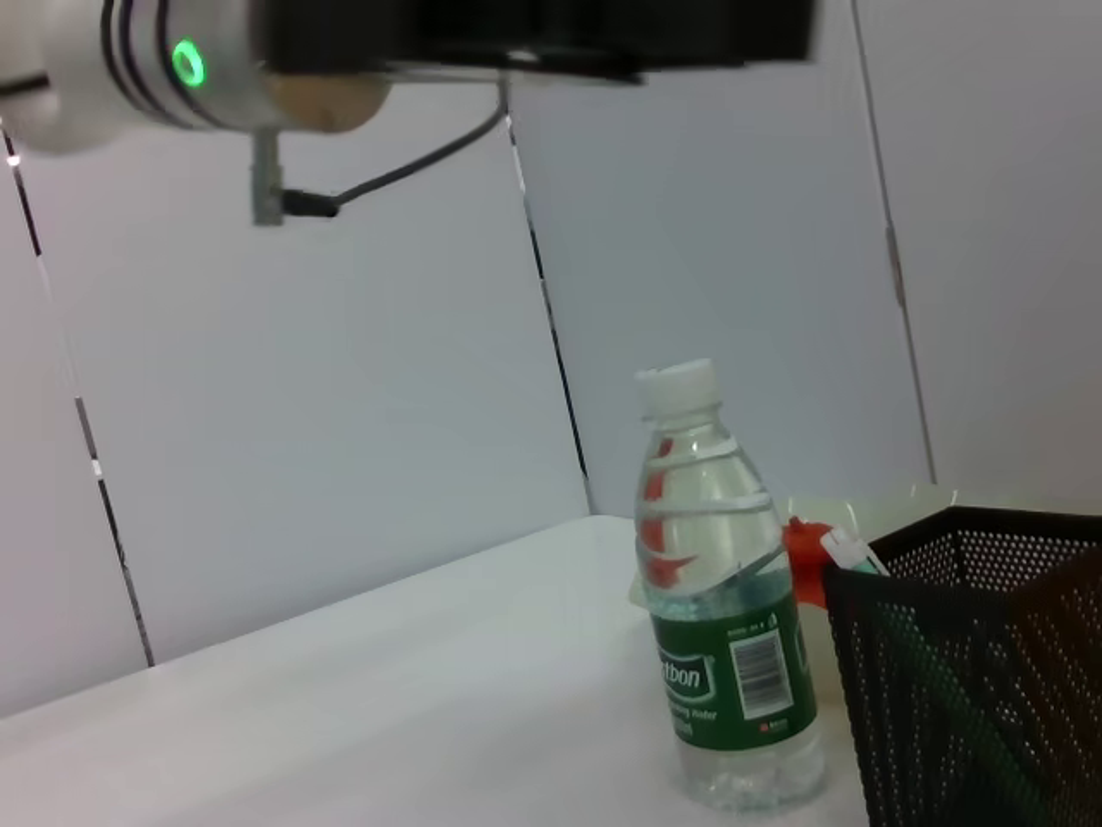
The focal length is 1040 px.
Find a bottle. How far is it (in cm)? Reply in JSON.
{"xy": [713, 560], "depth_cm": 40.1}
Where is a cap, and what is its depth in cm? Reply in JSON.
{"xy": [682, 388], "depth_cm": 40.4}
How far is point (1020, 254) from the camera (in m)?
0.562
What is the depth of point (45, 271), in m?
0.793
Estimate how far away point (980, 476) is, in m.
0.620
